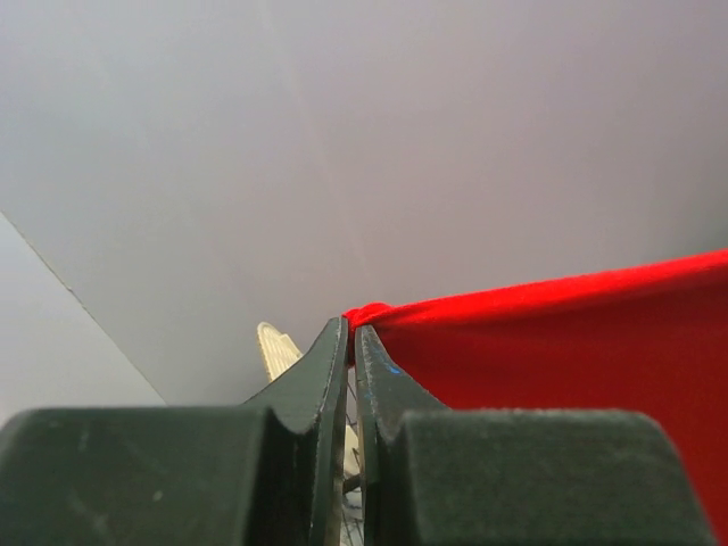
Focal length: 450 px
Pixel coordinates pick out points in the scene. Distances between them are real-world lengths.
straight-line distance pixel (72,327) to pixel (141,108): 0.294 m
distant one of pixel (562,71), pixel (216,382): Pixel (216,382)
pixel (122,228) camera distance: 0.584 m
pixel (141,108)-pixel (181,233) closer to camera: Pixel (141,108)
